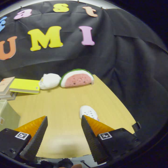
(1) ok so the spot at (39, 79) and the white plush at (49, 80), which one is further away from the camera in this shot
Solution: My answer is the spot at (39, 79).
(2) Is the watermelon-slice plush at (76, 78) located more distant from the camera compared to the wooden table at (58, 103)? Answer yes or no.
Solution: yes
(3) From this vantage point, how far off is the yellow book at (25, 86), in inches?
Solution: I'd estimate 18.3 in.
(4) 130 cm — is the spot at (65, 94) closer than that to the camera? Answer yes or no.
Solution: yes
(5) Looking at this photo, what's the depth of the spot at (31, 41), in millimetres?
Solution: Its depth is about 513 mm.
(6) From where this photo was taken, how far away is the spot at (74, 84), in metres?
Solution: Roughly 0.629 m from the viewpoint.
